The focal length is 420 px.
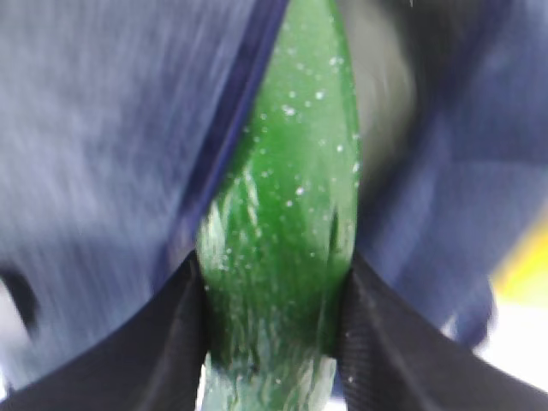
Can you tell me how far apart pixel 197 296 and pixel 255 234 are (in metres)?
0.019

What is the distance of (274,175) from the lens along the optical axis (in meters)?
0.096

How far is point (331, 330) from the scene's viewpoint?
113mm

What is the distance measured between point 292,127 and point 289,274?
0.114 feet

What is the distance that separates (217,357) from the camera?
0.110 meters

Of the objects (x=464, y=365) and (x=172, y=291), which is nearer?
(x=464, y=365)

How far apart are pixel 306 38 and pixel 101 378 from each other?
79mm

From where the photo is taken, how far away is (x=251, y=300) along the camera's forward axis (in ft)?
0.330

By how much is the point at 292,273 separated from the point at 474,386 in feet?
0.156

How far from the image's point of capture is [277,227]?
9.7 cm

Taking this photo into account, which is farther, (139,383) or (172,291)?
(172,291)

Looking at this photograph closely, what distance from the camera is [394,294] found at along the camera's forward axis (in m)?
0.092

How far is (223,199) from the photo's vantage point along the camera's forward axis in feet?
0.322

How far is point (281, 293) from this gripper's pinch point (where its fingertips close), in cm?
2.0

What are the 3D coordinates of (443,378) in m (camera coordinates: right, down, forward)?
(0.025, 0.028, 0.063)

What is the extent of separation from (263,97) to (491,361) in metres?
0.216

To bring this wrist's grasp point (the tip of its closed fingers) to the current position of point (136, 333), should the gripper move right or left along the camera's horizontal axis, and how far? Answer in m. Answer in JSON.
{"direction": "left", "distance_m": 0.024}

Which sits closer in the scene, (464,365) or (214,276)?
(464,365)

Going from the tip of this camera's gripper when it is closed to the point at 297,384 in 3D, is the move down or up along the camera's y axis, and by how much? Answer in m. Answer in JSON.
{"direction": "down", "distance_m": 0.026}

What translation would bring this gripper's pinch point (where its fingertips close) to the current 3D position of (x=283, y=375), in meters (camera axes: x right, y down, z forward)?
(0.003, 0.022, -0.012)

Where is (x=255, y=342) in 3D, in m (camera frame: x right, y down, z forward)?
(-0.005, 0.037, 0.104)

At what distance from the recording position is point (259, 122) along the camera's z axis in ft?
0.315

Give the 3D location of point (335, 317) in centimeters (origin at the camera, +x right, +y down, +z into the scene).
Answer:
(1.5, 3.3, 10.8)

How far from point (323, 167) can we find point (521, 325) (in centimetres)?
18.3

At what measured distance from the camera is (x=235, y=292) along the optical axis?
102mm
